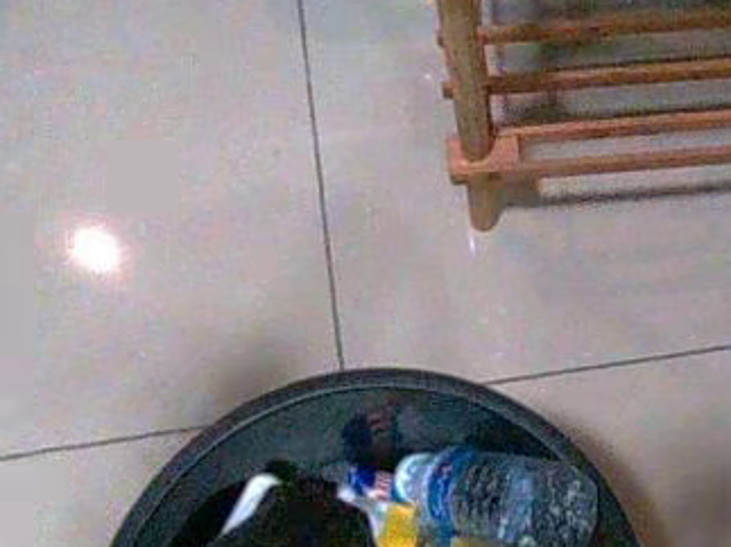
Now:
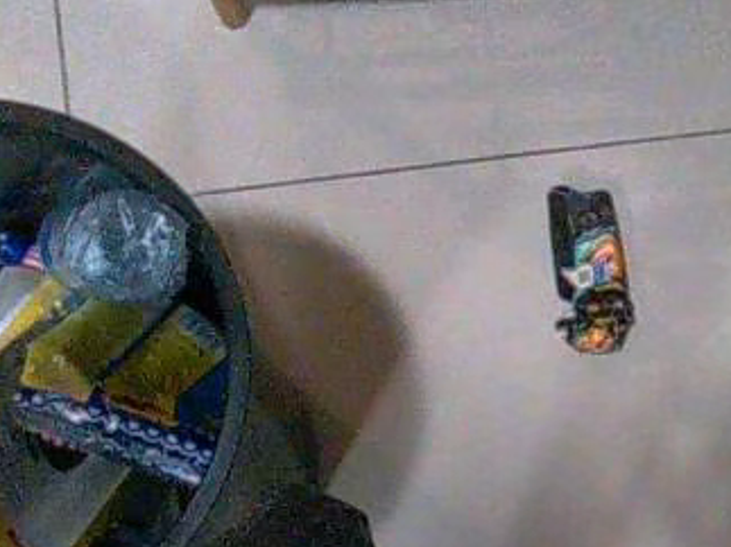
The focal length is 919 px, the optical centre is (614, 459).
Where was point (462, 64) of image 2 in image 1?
[696, 259]
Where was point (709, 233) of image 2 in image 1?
out of view
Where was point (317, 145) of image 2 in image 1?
[567, 340]
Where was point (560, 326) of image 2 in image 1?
out of view
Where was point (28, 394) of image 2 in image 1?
out of view
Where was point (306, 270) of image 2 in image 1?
hidden
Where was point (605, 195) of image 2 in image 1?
out of view
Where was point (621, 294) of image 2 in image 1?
out of view
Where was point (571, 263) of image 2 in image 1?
out of view
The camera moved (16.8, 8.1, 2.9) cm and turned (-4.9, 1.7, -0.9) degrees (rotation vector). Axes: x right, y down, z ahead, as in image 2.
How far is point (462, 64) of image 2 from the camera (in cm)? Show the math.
Match in image 1: (696, 259)
Lens distortion: small
Without the rotation = (696, 259) rotated by (4.9, -1.7, 0.9) degrees = (674, 177)
Disparity in x = 674 - 462 = 212 px
Pixels from centre = 674 - 614 = 60 px
Depth = (focal length · move right - pixels from centre · move ahead) / disparity = (919 · 16.8 - 60 · 2.9) / 212 = (15439.2 - 174) / 212 = 15265.2 / 212 = 72.0 cm
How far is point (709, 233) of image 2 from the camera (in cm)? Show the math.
Match in image 1: out of view, so can't triangulate
Depth ≈ 71.8 cm
